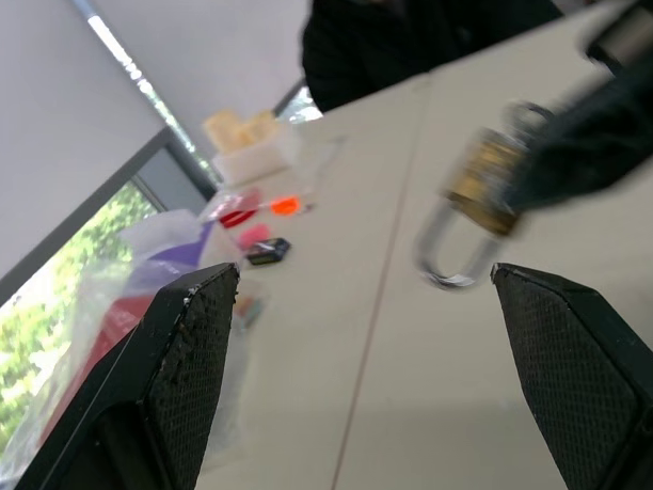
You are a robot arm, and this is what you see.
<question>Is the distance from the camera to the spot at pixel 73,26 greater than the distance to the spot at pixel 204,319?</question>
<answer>Yes</answer>
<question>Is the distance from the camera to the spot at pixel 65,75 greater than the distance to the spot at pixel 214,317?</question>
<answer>Yes</answer>
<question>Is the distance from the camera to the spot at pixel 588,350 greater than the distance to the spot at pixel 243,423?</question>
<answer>No</answer>
